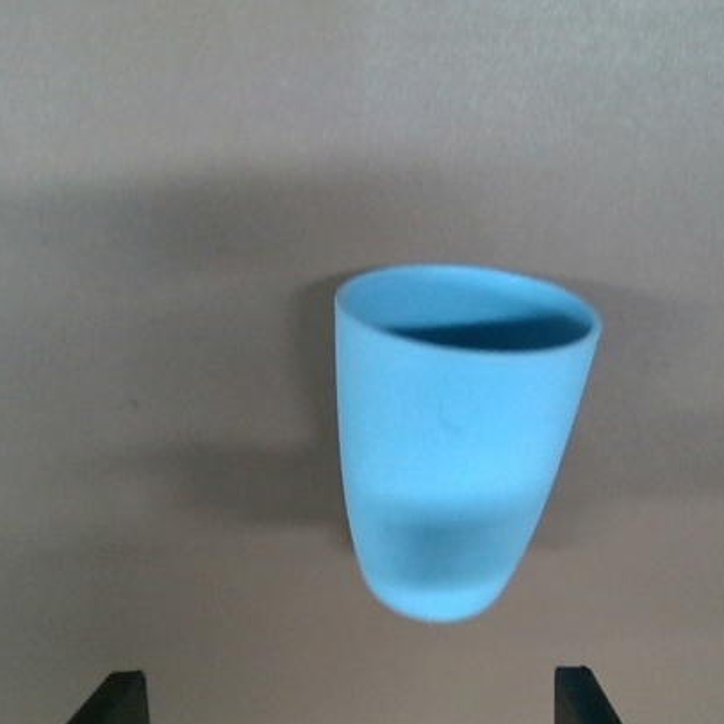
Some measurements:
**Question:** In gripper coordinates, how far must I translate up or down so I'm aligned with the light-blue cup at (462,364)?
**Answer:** 7.4 cm up

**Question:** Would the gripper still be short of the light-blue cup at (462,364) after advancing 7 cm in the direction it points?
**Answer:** No

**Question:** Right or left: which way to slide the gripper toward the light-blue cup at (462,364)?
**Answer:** right

